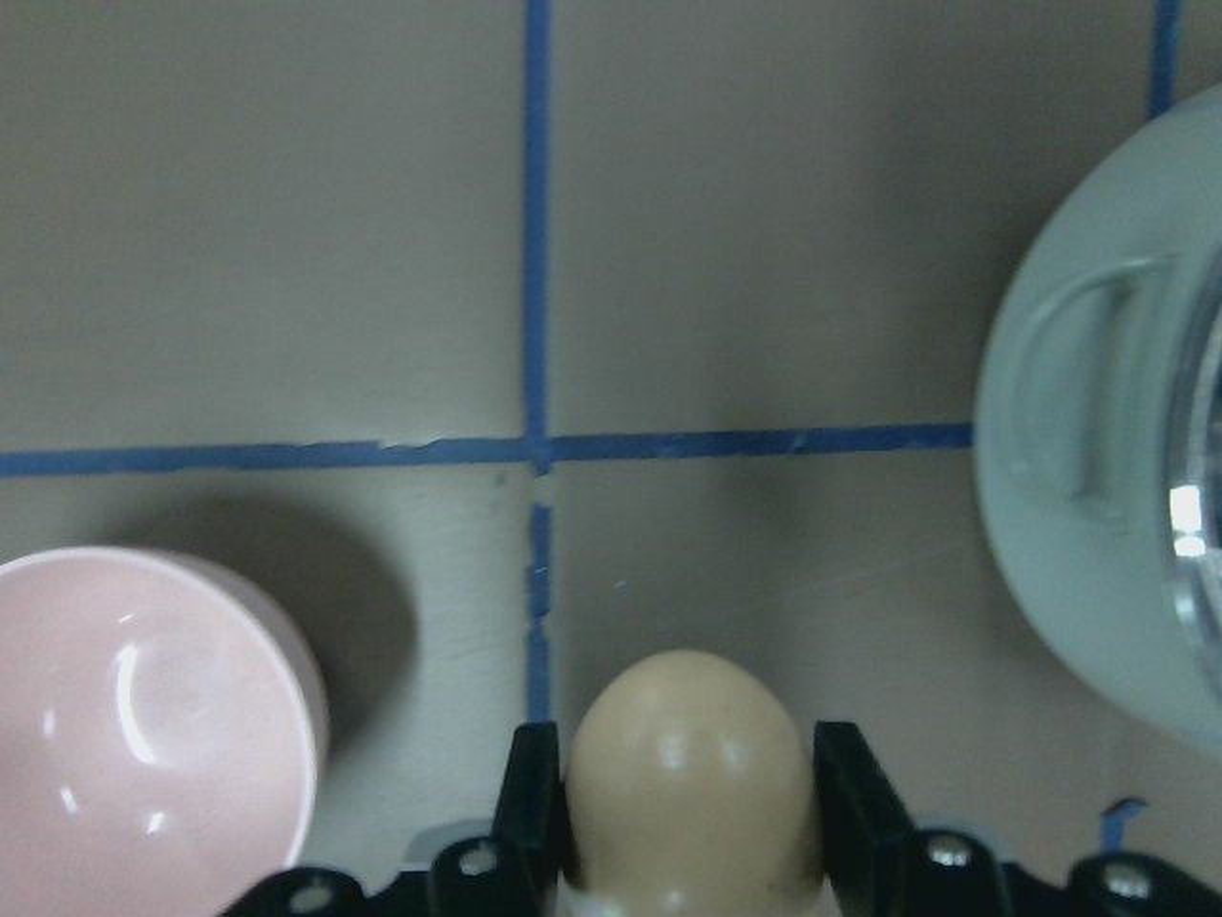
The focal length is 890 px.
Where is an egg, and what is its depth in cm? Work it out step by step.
Pixel: (690, 782)
Opposite edges: (566, 783), (812, 783)
Size in pixels = 812 - 566 = 246 px
Real size ≈ 4.2 cm
Distance from the camera = focal length × real size / size in pixels = 890 × 4.2 / 246 = 15.2 cm
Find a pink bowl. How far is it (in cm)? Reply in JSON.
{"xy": [163, 711], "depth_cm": 35.1}
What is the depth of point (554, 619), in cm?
36.2
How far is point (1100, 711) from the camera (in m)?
0.36
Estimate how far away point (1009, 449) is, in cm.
27.1
